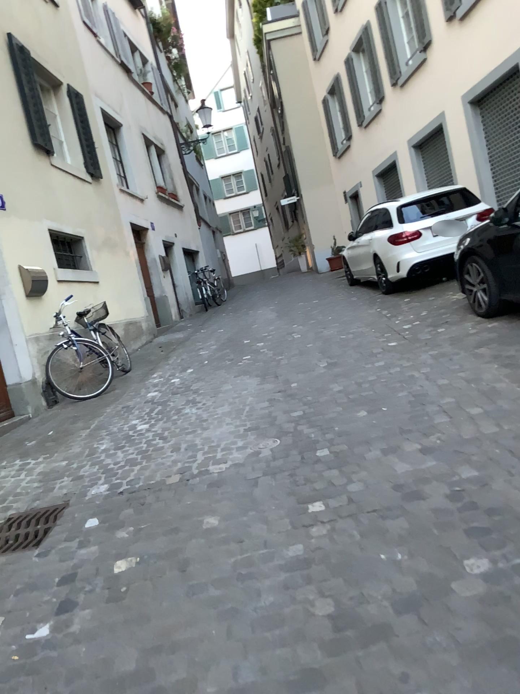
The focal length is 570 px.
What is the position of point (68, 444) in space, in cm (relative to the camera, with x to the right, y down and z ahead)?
(-146, 81, 440)

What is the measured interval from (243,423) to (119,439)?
3.19 feet

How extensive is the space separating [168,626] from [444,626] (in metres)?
0.96

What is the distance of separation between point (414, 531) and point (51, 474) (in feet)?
8.40

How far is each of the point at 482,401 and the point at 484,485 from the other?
1.07m

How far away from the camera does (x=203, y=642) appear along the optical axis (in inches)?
77.0

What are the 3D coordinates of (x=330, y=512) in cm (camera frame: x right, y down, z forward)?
(32, 78, 260)

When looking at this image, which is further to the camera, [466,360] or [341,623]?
[466,360]

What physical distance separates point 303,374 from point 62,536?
2.58 meters

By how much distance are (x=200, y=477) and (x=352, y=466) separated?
34.9 inches

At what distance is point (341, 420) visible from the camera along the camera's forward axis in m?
3.70

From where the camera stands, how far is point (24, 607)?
2.39 metres

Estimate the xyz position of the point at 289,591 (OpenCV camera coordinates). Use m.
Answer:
(0.11, 0.92, 2.11)

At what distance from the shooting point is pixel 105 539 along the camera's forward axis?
111 inches

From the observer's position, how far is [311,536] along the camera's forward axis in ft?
7.99

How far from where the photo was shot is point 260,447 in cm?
356

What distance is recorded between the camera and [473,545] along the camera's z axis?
2.11m

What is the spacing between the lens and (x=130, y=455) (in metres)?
3.90

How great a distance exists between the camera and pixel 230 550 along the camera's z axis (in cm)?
247
